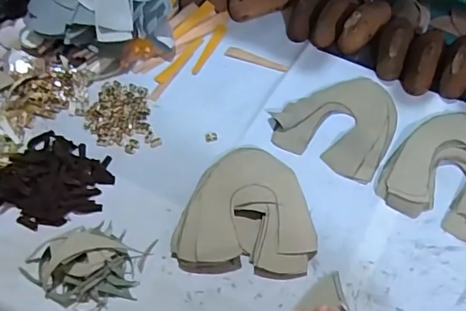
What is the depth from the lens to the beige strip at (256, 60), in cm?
81.9
